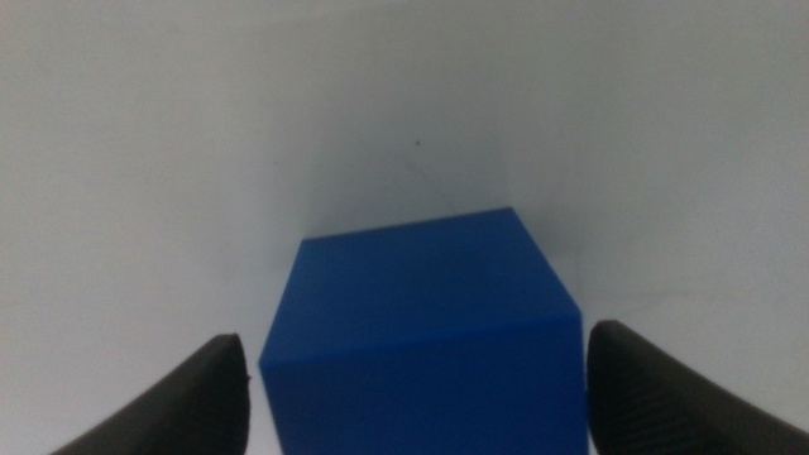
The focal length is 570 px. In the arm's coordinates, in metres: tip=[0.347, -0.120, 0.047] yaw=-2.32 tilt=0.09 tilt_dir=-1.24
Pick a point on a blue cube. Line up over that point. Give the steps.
Blue cube: at (424, 330)
Where the gripper would land: (428, 367)
Error right in the picture ≈ -0.001 m
Error up in the picture ≈ 0.021 m
Picture right, in the arm's axes = (cos(yaw), sin(yaw)) = (cos(-2.32), sin(-2.32)) = (-0.681, -0.732)
Picture up, in the arm's axes = (-sin(yaw), cos(yaw)) = (0.732, -0.681)
Move = error right × picture right + error up × picture up = -0.001 × (-0.681, -0.732) + 0.021 × (0.732, -0.681) = (0.016, -0.014) m
Goal = tip + move = (0.347, -0.120) + (0.016, -0.014) = (0.363, -0.134) m
Length of the move = √(0.016² + (-0.014)²) = 0.021 m
Already lined up (within 0.02 m)? 0.021 ≥ 0.02, so no
